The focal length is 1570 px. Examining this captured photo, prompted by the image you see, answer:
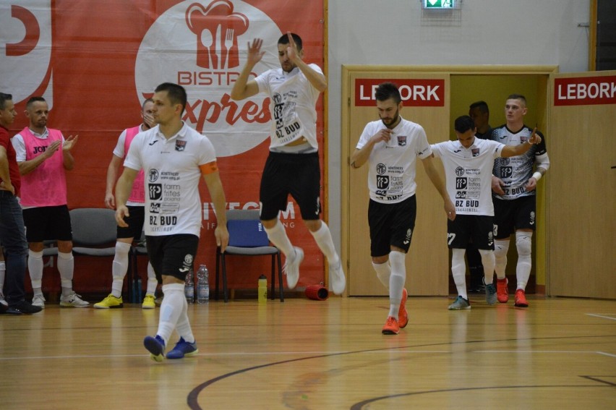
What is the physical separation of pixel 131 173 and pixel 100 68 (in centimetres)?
957

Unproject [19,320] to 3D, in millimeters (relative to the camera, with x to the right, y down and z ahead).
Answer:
(-2741, 1100, 14969)

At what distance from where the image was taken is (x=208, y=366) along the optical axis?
31.9ft

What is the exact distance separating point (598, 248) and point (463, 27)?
11.1 ft

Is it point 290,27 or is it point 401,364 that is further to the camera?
point 290,27

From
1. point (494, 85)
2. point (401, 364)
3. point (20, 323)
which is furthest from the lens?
point (494, 85)

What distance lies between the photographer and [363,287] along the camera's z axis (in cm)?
2034

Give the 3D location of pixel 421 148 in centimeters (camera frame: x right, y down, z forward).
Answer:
(94, -47, 1300)

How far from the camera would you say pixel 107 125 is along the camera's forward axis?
1967cm

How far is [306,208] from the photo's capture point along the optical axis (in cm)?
1219

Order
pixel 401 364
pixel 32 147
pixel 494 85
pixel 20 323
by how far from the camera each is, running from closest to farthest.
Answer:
pixel 401 364 → pixel 20 323 → pixel 32 147 → pixel 494 85

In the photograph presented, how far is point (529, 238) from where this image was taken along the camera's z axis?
18.3 metres

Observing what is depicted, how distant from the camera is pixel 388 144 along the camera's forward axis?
12.9 metres

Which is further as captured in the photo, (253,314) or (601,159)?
(601,159)

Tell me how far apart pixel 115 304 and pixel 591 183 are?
6.42m

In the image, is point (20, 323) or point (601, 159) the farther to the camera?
point (601, 159)

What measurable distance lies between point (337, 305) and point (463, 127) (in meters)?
2.75

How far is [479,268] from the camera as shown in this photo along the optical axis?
894 inches

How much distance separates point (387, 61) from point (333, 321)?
248 inches

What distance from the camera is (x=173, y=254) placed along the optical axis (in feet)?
32.5

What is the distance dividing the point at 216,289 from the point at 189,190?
931cm

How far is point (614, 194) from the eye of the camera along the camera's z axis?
19.8 meters

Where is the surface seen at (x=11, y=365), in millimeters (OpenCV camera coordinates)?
(-1870, 1014, 9937)
